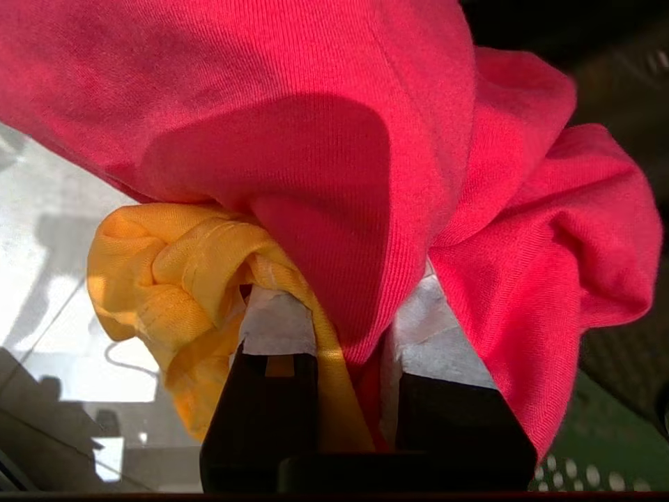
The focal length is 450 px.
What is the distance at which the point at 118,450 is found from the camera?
23.53 inches

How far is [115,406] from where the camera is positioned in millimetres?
606

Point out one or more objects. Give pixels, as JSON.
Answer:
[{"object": "yellow garment", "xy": [166, 278]}, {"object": "pink-red garment", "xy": [286, 105]}, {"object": "green laundry basket", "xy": [609, 450]}]

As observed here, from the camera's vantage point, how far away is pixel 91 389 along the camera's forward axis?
59.8cm

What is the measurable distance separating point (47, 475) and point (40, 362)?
14.8cm

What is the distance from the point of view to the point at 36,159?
619 mm

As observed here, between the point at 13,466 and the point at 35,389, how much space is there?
0.107 metres

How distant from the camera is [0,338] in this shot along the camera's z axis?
566mm

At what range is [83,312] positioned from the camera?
608 mm

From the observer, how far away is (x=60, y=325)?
0.597 meters

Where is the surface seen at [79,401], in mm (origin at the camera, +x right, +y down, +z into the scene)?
(-352, 209, 590)

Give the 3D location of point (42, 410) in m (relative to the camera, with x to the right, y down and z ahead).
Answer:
(-0.394, 0.215, 0.571)

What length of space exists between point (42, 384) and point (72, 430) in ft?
0.247

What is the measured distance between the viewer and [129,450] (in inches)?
23.75

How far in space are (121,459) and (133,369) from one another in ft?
0.403
